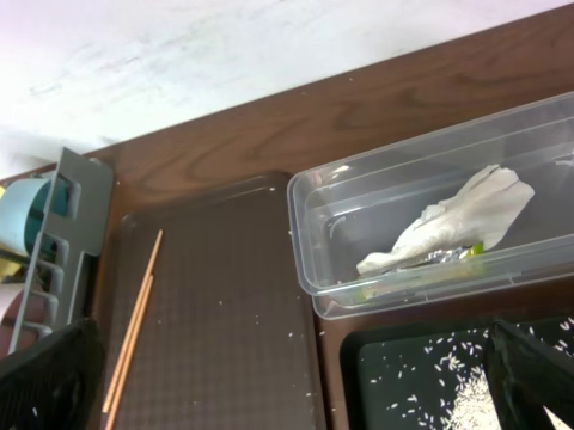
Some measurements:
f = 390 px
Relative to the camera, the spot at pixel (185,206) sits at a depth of 56.7 cm.
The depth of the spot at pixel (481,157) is 40.6 cm.
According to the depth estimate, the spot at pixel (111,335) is 51.9 cm from the camera.
